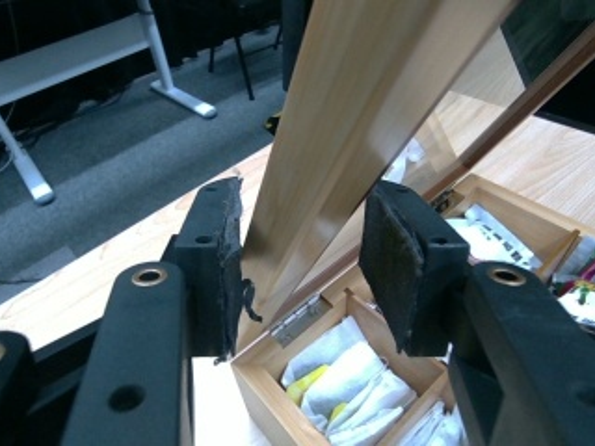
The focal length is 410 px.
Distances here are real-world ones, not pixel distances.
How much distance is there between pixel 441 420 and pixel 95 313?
27.2 cm

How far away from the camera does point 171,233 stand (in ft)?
1.29

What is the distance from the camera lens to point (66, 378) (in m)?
0.06

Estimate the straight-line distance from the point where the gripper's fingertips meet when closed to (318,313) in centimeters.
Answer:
13.4

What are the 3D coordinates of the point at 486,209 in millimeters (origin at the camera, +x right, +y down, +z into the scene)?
(141, -10, 309)

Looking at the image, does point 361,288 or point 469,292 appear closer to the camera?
point 469,292

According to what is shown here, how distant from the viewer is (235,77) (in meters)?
2.11

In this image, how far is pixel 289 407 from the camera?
0.20 metres

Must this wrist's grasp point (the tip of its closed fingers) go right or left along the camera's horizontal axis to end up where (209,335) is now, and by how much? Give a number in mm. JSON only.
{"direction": "left", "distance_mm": 22}

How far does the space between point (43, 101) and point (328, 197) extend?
7.160 feet

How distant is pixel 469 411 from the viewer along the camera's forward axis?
0.07m

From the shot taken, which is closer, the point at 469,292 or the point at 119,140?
the point at 469,292

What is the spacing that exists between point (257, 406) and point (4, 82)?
1.82 metres

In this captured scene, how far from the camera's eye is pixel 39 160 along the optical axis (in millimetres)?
1676

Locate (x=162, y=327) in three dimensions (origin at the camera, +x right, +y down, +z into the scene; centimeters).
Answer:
(-2.0, 1.6, 6.0)

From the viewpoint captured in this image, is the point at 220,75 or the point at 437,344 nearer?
the point at 437,344

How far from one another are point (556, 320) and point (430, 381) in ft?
0.54

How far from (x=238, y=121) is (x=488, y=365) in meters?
1.81

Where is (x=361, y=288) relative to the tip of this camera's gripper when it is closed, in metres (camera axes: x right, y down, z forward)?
(0.035, 0.038, 0.138)

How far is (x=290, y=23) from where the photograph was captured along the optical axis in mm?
1340

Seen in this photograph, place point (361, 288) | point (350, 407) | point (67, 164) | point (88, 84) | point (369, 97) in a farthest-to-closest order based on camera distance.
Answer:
1. point (88, 84)
2. point (67, 164)
3. point (361, 288)
4. point (350, 407)
5. point (369, 97)

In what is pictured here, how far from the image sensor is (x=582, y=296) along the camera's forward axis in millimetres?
253

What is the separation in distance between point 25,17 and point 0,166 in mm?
626

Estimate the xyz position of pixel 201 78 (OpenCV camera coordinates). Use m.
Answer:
(-0.513, -0.771, 2.130)

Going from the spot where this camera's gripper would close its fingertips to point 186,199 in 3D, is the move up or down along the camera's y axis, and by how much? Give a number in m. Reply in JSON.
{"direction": "up", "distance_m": 0.027}

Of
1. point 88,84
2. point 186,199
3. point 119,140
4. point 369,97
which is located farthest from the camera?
point 88,84

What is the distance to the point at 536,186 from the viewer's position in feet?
1.35
